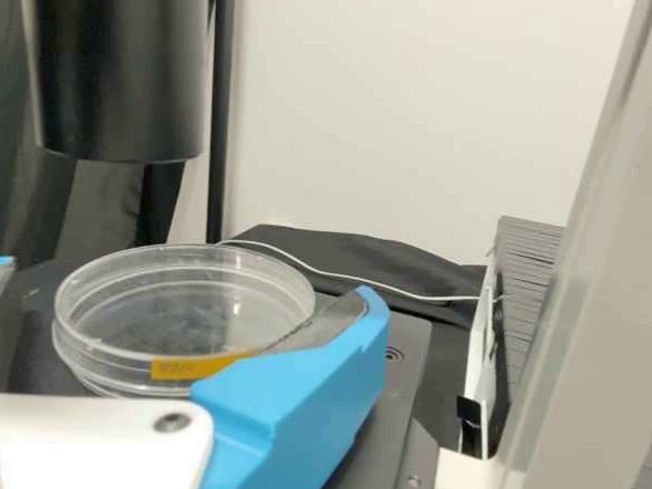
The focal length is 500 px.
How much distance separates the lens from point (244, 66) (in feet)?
2.823

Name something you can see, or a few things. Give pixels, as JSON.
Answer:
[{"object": "clear petri dish", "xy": [180, 308]}]

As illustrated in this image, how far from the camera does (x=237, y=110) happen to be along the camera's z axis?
890 millimetres

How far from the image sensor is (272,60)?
840 millimetres

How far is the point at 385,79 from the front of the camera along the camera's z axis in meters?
0.786

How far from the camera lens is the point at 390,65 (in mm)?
777

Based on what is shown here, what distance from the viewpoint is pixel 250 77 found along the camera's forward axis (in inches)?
34.00

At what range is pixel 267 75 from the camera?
85.2 cm
